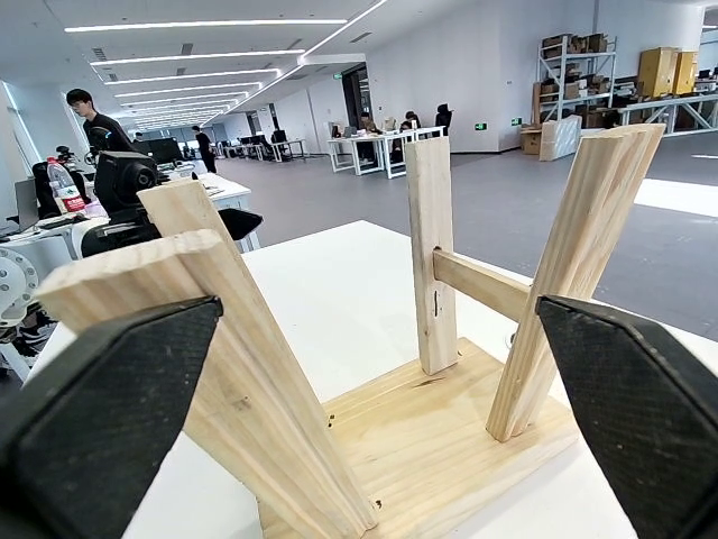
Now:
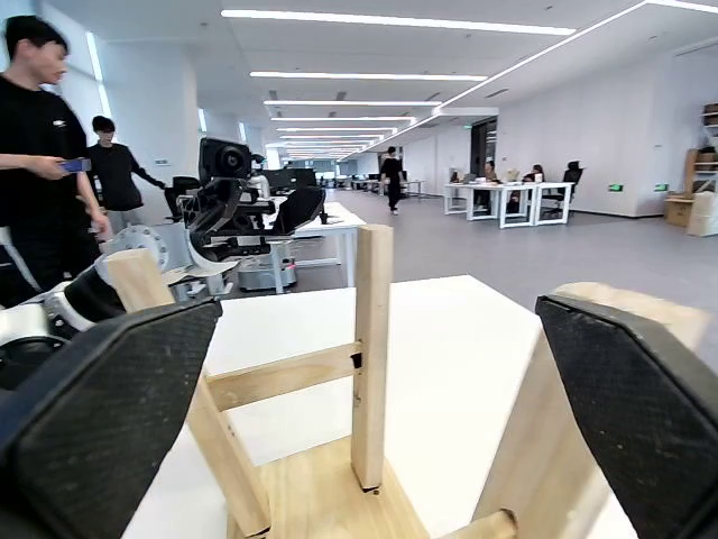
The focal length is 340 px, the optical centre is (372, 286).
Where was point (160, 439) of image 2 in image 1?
on the gripper
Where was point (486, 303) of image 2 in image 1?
[381, 240]
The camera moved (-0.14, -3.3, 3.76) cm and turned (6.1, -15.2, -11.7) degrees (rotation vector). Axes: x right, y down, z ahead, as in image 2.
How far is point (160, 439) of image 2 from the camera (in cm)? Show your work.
Match in image 1: it moves with the camera, so can't triangulate
Depth ≈ 7.2 cm
